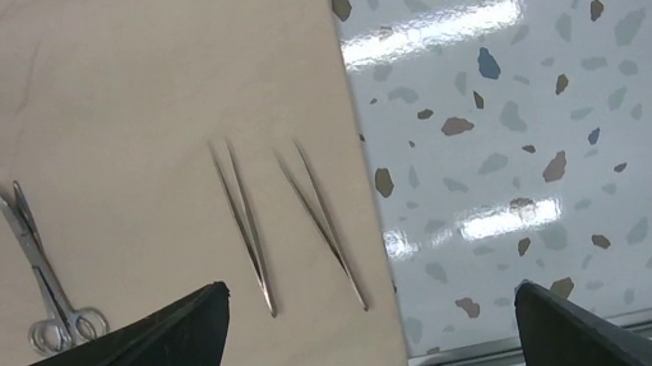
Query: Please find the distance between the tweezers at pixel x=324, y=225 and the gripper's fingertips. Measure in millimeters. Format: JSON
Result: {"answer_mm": 209}
